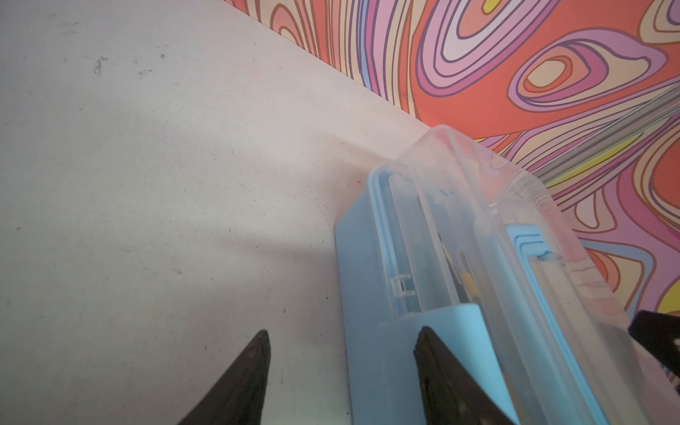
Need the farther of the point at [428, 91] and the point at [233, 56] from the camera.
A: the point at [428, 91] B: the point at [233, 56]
A
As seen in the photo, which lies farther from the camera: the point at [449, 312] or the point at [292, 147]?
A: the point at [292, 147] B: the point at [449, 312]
A
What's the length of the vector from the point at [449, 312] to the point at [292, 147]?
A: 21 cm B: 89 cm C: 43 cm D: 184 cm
A
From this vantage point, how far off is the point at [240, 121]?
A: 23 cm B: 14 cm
A
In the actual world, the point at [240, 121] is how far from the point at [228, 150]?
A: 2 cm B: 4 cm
B
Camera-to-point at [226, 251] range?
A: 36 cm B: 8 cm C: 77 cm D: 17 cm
D
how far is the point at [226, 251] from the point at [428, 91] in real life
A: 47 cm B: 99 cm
A
